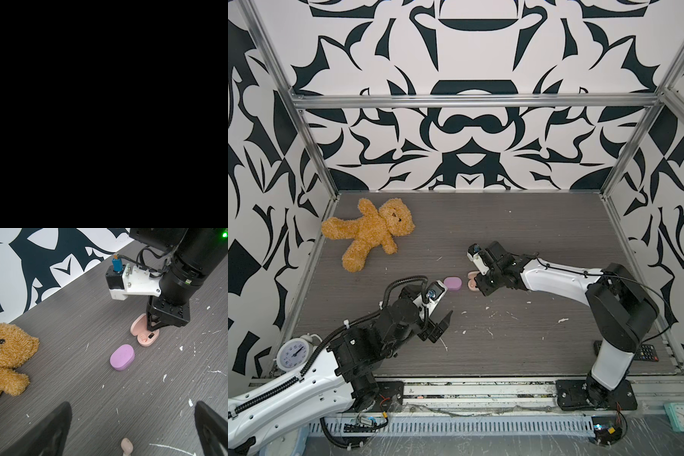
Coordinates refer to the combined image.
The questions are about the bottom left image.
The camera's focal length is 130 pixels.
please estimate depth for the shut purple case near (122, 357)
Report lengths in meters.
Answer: Relative to the camera, the shut purple case near (122, 357) sits at a depth of 0.281 m.
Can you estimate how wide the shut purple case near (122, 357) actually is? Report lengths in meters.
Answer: The shut purple case near (122, 357) is approximately 0.059 m in width.
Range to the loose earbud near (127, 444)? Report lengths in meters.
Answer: The loose earbud near (127, 444) appears at a camera distance of 0.212 m.
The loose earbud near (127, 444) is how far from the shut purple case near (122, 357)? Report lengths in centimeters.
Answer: The actual distance between the shut purple case near (122, 357) and the loose earbud near (127, 444) is close to 14.3 cm.
